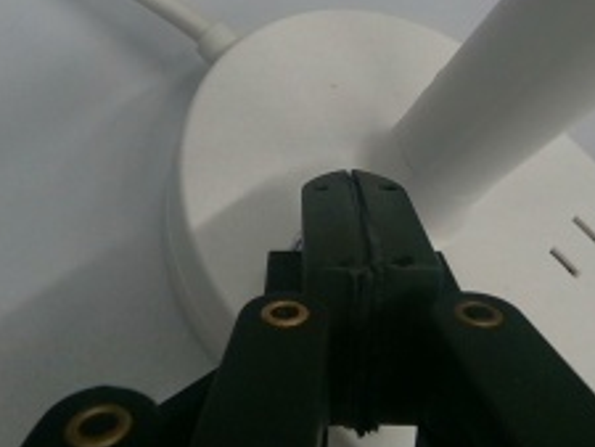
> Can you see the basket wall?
No.
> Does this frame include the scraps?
No.
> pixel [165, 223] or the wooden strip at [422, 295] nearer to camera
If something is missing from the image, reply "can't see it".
can't see it
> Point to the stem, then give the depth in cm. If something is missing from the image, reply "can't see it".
[585, 14], 7.1 centimeters
